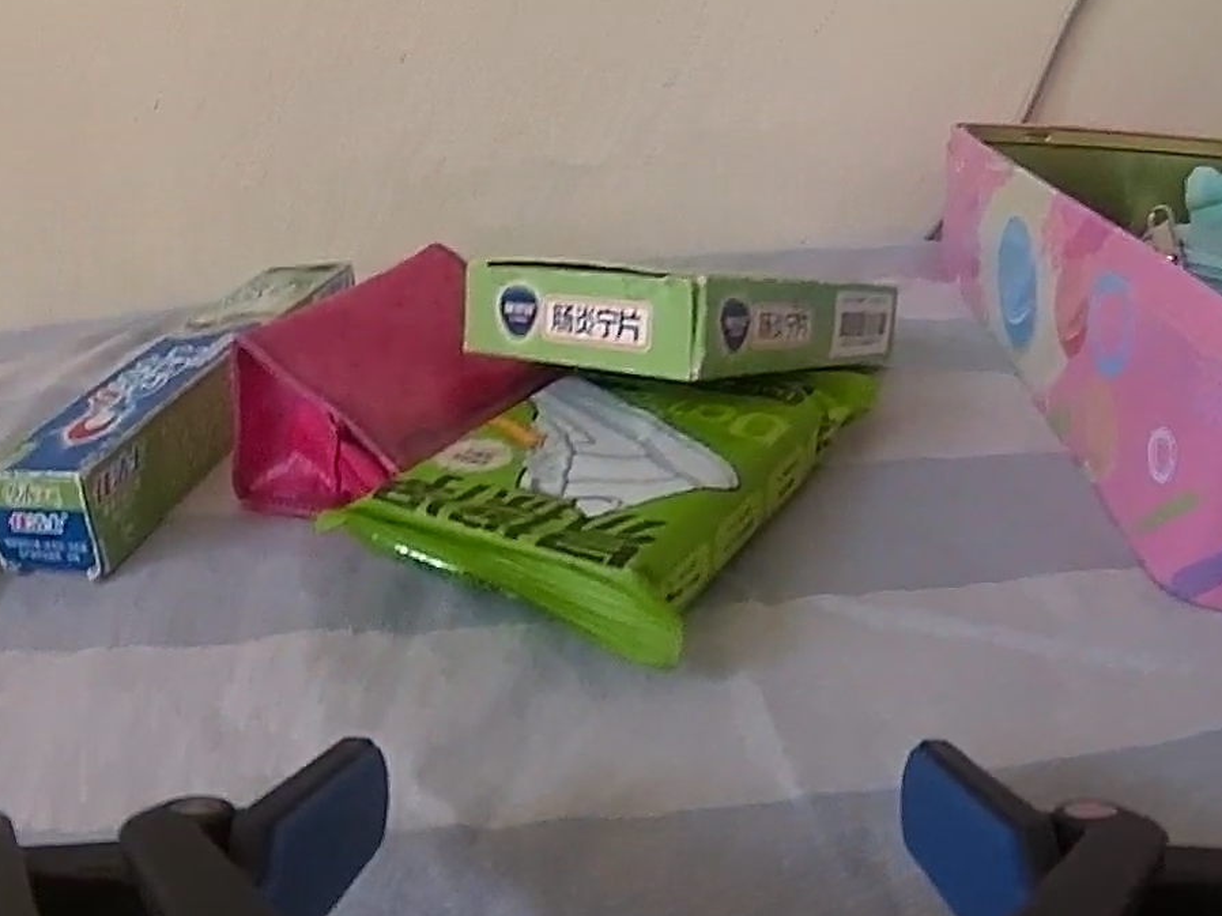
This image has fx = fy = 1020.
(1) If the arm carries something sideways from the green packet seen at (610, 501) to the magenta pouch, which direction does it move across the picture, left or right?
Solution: left
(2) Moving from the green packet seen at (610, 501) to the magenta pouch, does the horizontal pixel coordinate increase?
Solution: no
